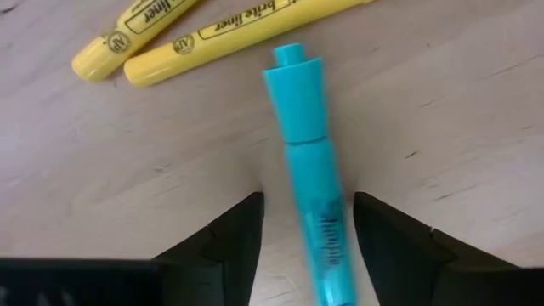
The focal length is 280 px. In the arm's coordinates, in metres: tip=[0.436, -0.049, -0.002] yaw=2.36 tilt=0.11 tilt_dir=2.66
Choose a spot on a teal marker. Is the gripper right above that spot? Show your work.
Teal marker: at (308, 161)
Spot straight below the gripper: (299, 203)
Error right in the image ≈ 0.000 m
Error up in the image ≈ 0.021 m
Image right, in the arm's axes = (cos(yaw), sin(yaw)) = (cos(2.36), sin(2.36)) = (-0.710, 0.704)
Image up, in the arm's axes = (-sin(yaw), cos(yaw)) = (-0.704, -0.710)
Move = error right · image right + error up · image up = 0.000 · (-0.710, 0.704) + 0.021 · (-0.704, -0.710) = (-0.015, -0.015) m
Target = tip + move = (0.436, -0.049) + (-0.015, -0.015) = (0.421, -0.064) m
Distance to move = √((-0.015)² + (-0.015)²) = 0.021 m
Lined up (within 0.02 m)? 0.021 ≥ 0.02, so no
